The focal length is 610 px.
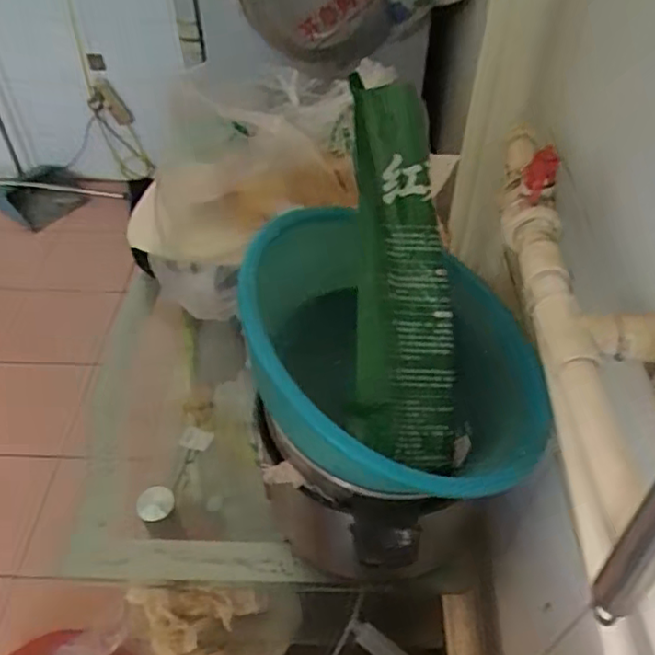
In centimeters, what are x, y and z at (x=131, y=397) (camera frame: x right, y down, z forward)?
(-52.7, 18.9, 164.9)

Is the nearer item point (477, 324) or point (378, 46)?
point (477, 324)

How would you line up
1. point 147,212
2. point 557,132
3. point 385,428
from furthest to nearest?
point 147,212 > point 557,132 > point 385,428

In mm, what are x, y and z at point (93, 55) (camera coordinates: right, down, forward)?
(-755, -877, 1984)

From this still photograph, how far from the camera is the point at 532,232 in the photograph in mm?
493

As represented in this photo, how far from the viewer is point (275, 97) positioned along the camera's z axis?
110.5cm

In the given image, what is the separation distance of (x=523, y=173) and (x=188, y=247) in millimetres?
589

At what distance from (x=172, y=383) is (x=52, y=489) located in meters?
0.392

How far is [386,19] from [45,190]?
1480mm

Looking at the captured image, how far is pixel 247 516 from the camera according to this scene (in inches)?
39.97

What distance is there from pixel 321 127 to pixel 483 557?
1.969 ft

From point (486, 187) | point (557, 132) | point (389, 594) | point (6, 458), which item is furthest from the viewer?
point (6, 458)

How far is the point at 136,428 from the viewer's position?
1.592 metres

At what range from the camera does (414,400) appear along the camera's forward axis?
1.942ft

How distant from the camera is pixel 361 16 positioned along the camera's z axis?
1106mm

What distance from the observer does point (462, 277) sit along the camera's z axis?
2.016ft

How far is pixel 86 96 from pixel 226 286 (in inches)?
56.49

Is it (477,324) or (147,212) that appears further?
(147,212)

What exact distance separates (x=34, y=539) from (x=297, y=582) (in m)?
1.092

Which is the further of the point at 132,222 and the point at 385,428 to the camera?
the point at 132,222

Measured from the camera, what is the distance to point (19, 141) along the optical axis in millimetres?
2315

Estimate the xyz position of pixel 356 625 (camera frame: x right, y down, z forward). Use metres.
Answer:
(0.045, 0.459, 0.948)

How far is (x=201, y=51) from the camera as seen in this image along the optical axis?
1.462 m
